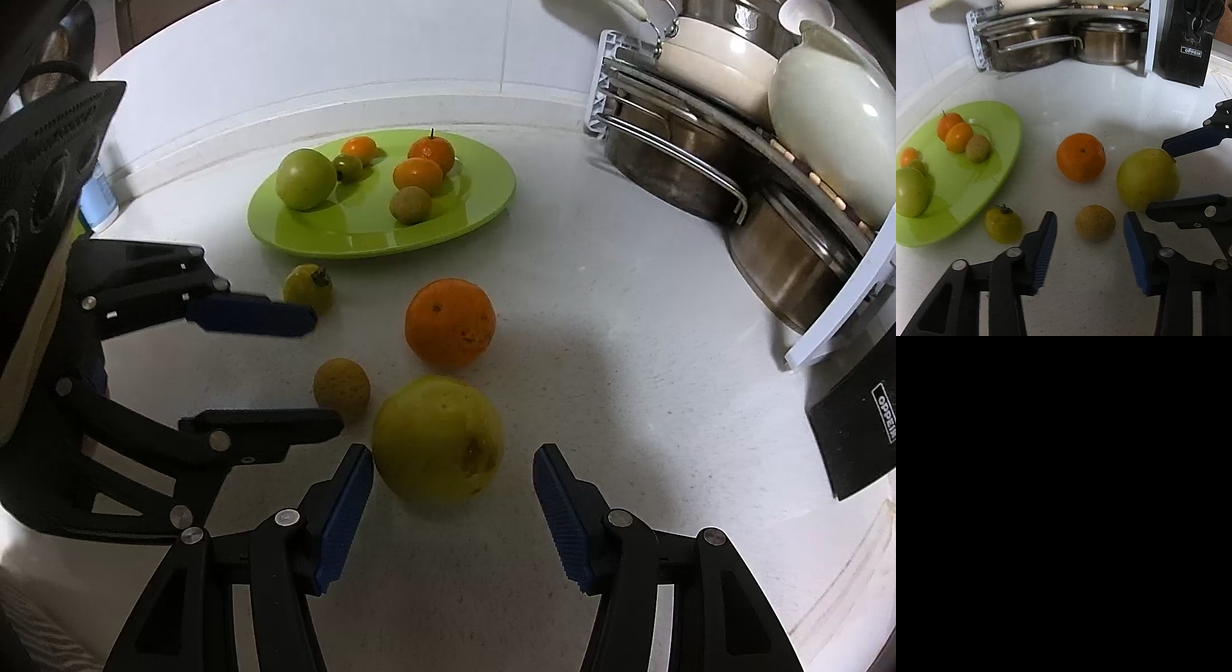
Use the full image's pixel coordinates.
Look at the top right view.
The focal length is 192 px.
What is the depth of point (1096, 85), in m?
0.298
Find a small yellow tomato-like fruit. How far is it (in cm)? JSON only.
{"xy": [1003, 224], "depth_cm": 12.1}
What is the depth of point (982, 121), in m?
0.220
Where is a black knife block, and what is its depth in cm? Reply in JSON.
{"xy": [1189, 46], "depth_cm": 26.3}
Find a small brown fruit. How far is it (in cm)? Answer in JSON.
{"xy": [1096, 226], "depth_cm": 12.4}
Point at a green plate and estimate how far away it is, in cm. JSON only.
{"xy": [999, 130], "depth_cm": 20.2}
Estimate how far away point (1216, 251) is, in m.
0.123
